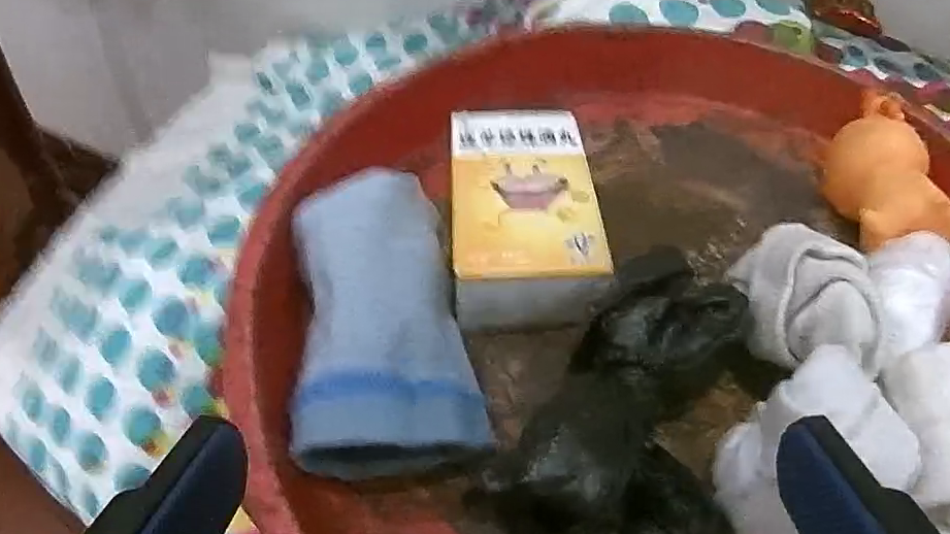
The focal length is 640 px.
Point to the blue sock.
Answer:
(379, 343)
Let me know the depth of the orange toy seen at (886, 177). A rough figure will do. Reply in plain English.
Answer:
Roughly 0.22m.
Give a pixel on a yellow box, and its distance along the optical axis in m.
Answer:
(524, 208), 0.22m
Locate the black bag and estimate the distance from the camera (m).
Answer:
(609, 447), 0.15m
